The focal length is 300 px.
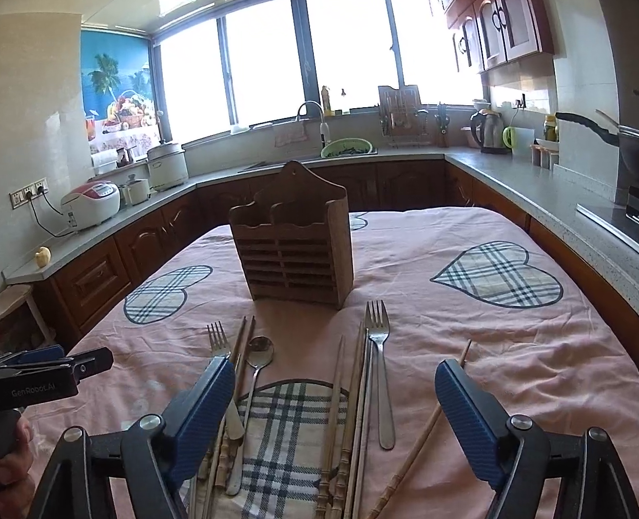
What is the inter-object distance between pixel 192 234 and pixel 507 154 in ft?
6.065

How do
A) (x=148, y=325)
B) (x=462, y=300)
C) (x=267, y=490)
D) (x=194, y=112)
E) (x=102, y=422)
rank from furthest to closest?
(x=194, y=112) → (x=148, y=325) → (x=462, y=300) → (x=102, y=422) → (x=267, y=490)

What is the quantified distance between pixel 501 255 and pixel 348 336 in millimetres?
306

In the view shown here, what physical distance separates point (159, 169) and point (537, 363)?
206.2cm

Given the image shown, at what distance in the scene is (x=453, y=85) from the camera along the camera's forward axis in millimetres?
1814

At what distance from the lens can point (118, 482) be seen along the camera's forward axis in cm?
17.0

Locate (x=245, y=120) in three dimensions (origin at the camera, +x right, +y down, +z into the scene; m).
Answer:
(-0.604, -1.137, 2.214)

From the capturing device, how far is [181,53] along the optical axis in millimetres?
1972

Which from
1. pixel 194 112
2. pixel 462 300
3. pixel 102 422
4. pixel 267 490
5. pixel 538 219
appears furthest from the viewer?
pixel 194 112

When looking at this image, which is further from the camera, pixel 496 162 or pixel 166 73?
pixel 166 73

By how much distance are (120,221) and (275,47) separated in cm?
176.4

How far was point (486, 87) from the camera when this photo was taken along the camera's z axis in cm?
176.4

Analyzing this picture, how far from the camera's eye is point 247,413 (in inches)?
9.82

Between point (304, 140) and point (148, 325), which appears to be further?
point (304, 140)

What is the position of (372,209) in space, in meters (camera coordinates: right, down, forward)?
(0.284, -0.274, 1.600)

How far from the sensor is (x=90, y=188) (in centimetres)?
111.5

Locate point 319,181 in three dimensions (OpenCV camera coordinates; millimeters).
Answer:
(0, -105, 393)

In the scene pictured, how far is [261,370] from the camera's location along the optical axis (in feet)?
0.995

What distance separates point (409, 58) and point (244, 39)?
1297 mm

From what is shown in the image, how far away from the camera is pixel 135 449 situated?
0.055 metres

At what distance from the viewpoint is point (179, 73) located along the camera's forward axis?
206.4 centimetres

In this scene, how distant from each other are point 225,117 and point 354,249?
2200mm

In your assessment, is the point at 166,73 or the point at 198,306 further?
the point at 166,73
